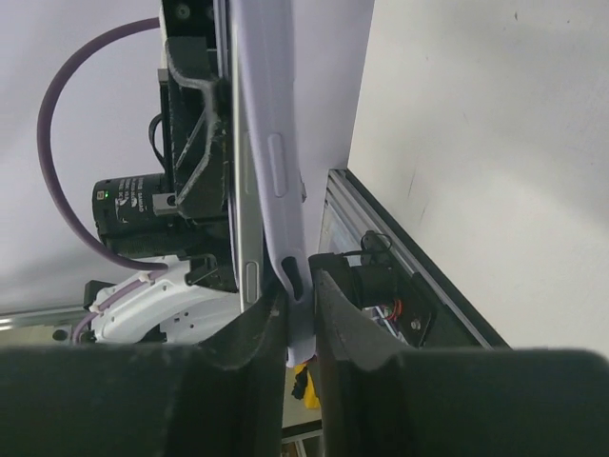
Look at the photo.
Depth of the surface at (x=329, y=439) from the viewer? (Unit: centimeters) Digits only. 7.5
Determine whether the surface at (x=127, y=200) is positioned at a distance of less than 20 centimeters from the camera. no
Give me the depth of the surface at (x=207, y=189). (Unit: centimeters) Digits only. 16.3
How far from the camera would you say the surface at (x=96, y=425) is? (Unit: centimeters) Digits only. 3.0
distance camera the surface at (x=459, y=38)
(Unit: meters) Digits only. 0.391
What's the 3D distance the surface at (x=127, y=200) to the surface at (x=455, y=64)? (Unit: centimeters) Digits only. 35.7
